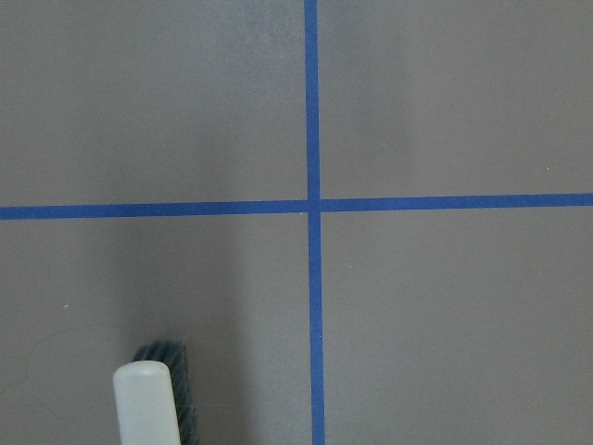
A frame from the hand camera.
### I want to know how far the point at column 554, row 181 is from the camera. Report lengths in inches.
13.3 inches

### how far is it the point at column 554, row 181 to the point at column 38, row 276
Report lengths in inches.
16.2 inches

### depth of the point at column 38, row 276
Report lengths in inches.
13.1 inches

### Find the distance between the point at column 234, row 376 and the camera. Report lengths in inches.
13.3 inches

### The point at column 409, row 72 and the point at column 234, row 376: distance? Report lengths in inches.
10.8 inches

